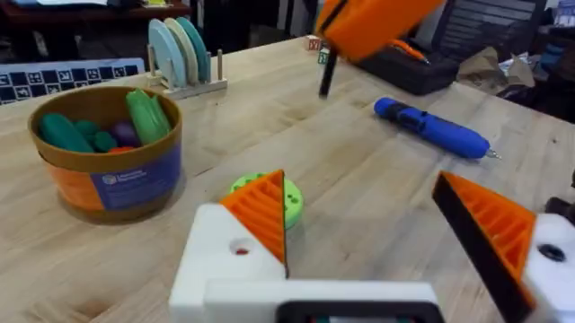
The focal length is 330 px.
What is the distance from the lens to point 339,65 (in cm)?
84.5

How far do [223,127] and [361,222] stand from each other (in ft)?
0.867

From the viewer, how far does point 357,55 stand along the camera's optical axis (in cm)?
14.1

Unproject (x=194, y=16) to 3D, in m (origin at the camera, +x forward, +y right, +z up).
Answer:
(2.657, -0.734, 1.206)

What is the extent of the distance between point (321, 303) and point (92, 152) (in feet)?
1.022

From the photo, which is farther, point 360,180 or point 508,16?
point 508,16

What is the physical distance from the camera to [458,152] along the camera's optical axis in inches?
21.44

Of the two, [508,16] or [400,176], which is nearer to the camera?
[400,176]

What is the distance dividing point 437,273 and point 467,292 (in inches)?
1.27

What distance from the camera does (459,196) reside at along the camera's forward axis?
0.141 metres

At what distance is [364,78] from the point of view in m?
0.794

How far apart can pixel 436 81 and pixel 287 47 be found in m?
0.394

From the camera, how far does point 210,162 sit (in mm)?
452

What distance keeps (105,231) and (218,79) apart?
0.379 meters

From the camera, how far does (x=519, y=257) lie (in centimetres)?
10.8

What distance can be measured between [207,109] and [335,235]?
0.323 meters

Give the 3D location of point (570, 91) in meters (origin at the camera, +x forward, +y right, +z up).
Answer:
(1.515, 1.324, 0.342)

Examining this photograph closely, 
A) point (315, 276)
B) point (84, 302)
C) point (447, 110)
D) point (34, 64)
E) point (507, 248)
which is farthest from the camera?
point (34, 64)

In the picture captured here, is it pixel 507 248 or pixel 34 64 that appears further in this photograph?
pixel 34 64

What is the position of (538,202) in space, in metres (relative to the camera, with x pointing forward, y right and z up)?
(0.487, 0.378, -0.056)

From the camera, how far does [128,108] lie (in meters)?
0.365

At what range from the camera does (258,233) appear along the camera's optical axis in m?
0.115

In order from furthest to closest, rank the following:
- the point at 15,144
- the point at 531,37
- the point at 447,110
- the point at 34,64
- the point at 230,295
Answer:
the point at 531,37 → the point at 34,64 → the point at 447,110 → the point at 15,144 → the point at 230,295
